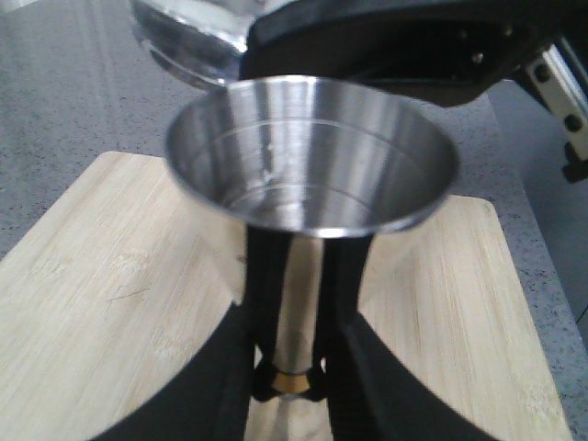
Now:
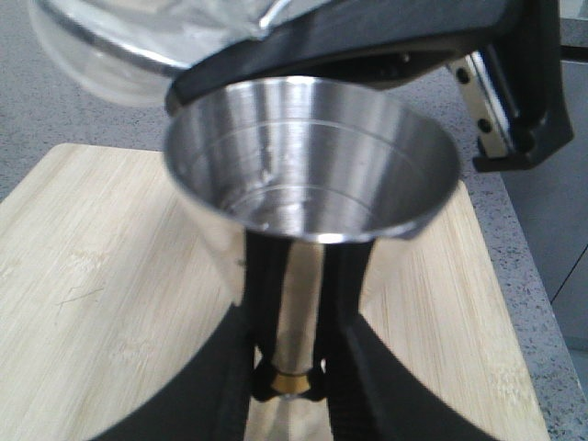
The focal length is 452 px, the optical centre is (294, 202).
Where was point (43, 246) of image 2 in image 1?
[93, 246]
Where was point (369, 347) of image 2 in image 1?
on the gripper
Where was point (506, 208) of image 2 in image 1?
[534, 231]
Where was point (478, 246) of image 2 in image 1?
[507, 267]
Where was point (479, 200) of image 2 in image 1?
[506, 223]
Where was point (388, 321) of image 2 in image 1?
[419, 334]
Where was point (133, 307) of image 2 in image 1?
[177, 307]
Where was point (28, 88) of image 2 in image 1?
[73, 98]
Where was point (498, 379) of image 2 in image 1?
[527, 396]
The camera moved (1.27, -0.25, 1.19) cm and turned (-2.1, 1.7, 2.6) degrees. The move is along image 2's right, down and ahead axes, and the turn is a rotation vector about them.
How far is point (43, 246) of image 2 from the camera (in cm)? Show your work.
In image 1: (93, 246)
Lens distortion: small
With the camera's turn undone = (93, 246) rotated by (2.1, -1.7, -2.6) degrees = (79, 239)
Parallax in x = 79 - 43 = 36 px
Pixels from centre = 79 - 294 = -215 px
Depth = (focal length · move right - pixels from centre · move ahead) / parallax = (452 · 1.27 - (-215) · 1.19) / 36 = (574.04 - (-255.85)) / 36 = 829.89 / 36 = 23.1 cm
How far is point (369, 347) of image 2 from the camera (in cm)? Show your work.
In image 1: it moves with the camera, so can't triangulate
Estimated depth ≈ 9.0 cm
